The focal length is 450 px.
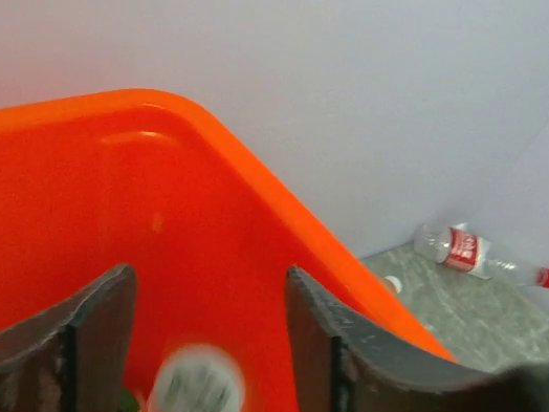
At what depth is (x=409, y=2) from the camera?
0.408 metres

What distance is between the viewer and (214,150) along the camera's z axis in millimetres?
256

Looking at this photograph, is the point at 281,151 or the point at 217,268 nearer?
the point at 217,268

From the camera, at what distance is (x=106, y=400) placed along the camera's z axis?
0.106 m

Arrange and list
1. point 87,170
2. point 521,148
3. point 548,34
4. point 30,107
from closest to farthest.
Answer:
point 30,107
point 87,170
point 548,34
point 521,148

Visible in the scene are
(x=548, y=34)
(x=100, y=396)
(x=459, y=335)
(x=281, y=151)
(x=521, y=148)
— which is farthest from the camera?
(x=521, y=148)

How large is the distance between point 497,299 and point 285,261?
660 mm

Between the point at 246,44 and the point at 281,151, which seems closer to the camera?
the point at 246,44

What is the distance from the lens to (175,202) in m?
0.300

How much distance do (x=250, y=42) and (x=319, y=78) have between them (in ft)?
0.292

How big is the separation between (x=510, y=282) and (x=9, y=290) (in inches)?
30.85

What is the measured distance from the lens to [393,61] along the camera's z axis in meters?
0.452

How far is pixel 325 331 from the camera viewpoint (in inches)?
3.56

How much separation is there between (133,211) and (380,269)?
1.733 feet

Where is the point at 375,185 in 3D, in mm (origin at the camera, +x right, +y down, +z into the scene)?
(130, -27, 609)

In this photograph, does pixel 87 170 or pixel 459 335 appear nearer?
pixel 87 170

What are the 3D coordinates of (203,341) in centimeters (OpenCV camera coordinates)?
(-5.2, 9.9, 32.3)

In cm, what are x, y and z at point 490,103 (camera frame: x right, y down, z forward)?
(27.6, -13.2, 61.5)

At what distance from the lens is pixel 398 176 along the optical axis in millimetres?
628

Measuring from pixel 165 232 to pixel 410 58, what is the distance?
0.985ft

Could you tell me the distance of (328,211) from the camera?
0.593 meters

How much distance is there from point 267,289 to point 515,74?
0.503m

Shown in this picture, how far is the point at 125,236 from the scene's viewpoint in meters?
0.326
